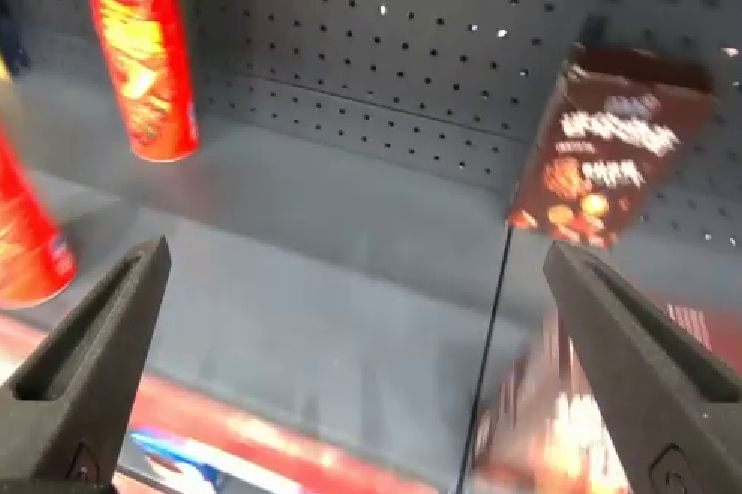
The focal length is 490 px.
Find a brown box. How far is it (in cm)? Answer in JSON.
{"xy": [633, 99], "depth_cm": 36.9}
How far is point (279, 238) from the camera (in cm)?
44.9
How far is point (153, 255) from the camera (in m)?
0.112
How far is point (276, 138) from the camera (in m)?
0.537
